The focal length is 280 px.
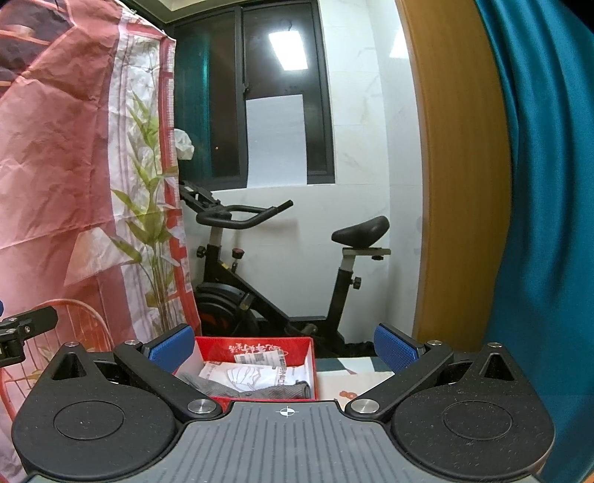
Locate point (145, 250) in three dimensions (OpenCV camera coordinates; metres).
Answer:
(-0.458, -0.029, 0.830)

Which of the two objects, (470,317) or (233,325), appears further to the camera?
(233,325)

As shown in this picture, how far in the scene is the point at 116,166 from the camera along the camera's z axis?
0.662 meters

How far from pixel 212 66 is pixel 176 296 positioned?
1.402 meters

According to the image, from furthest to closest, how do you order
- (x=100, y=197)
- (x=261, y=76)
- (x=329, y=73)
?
(x=261, y=76) > (x=329, y=73) > (x=100, y=197)

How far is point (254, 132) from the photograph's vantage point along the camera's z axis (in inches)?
56.31

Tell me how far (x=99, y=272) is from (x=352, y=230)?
2.864 ft

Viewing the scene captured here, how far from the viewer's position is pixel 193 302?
3.708 feet

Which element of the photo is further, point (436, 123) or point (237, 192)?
point (237, 192)

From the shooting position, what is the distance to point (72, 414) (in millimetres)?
44

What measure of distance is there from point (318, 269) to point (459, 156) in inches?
35.80

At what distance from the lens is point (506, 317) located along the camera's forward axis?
16.23 inches

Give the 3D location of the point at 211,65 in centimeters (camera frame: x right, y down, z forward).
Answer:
(-46.2, -121.9, 138.5)

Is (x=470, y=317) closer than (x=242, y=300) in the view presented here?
Yes

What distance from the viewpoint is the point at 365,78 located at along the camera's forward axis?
1121 millimetres

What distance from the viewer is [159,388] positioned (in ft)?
0.217

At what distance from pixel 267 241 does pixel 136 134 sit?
848 millimetres

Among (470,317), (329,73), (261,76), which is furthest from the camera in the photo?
(261,76)

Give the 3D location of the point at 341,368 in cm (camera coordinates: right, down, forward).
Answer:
(15.7, 30.2, 72.0)

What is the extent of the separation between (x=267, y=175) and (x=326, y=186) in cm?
35.2

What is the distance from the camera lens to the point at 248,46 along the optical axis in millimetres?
1291

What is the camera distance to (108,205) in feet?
2.117

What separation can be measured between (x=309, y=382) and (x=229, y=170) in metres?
1.314
